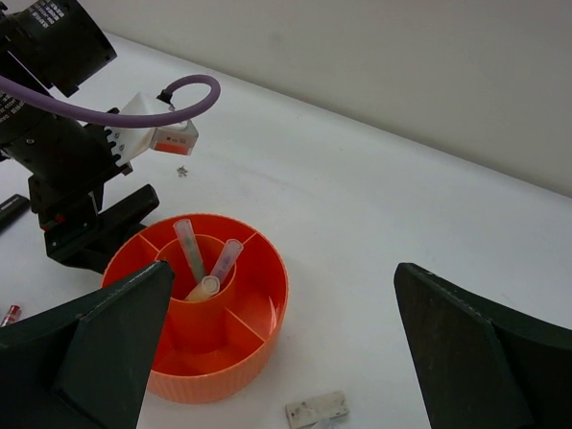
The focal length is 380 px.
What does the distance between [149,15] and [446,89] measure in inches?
21.23

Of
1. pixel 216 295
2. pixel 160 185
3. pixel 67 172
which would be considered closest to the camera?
pixel 216 295

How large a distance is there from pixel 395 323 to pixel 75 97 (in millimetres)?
580

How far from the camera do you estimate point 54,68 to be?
26.3cm

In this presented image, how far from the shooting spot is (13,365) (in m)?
0.064

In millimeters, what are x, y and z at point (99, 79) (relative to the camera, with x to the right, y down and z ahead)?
(-320, -232, 640)

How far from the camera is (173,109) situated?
1.095 ft

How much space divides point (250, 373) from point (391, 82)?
0.483 meters

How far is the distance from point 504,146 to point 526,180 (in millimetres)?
74

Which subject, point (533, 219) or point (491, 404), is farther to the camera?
point (533, 219)

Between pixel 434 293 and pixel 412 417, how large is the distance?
0.289m

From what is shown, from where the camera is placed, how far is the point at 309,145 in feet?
1.924

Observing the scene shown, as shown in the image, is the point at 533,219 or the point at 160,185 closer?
the point at 160,185

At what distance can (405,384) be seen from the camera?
359 millimetres

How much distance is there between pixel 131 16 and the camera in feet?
2.327

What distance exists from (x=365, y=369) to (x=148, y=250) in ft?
0.761

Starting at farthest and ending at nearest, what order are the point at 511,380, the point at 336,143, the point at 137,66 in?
the point at 137,66 > the point at 336,143 > the point at 511,380

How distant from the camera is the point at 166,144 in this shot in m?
0.333

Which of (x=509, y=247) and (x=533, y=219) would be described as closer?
(x=509, y=247)

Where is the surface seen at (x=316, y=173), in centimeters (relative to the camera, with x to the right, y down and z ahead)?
(4.3, -5.9, 54.7)

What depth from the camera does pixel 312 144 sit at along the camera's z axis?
23.20 inches

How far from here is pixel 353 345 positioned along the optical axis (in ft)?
1.240

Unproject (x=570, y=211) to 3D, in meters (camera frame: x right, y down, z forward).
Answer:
(0.422, -0.004, 0.560)
